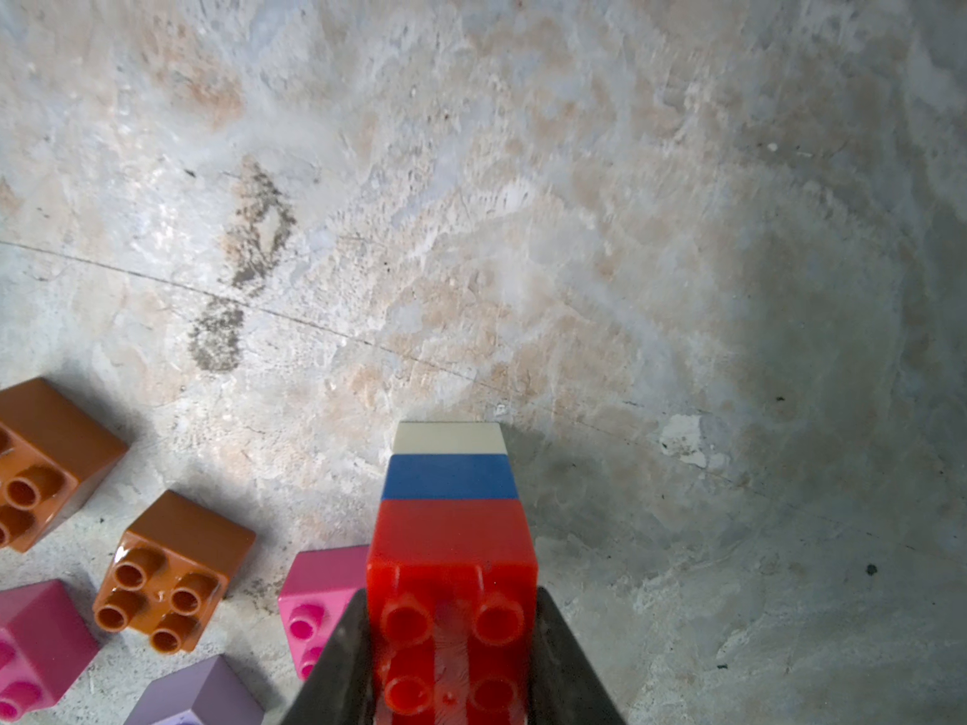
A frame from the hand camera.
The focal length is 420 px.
**Question:** Suppose the pink brick located at column 5, row 657 is to be moved into the blue brick located at column 421, row 477's column of the photo. Is the needed shift toward the left?
**Answer:** no

**Question:** In a left-right flipped copy of this picture, which side would the pink brick located at column 5, row 657 be on relative to the blue brick located at column 421, row 477, right or left?
**Answer:** right

**Question:** Going to the lilac square lego brick located at column 197, row 709 and then back again, does the gripper move leftward first, in the camera's view?
**Answer:** yes

**Question:** When handing tools across in bottom-to-top image order, which of the lilac square lego brick located at column 197, row 709 or the blue brick located at column 421, row 477 passes over last?
**Answer:** the blue brick

**Question:** In top-left-origin pixel coordinates, is the y of the pink brick located at column 5, row 657 minus the y of the blue brick located at column 421, row 477 negative or positive?
**Answer:** positive

**Question:** If arms enter from the left and right edges of the photo and the nearer arm always does the grasp, should the left arm take the lilac square lego brick located at column 197, row 709?
**Answer:** yes

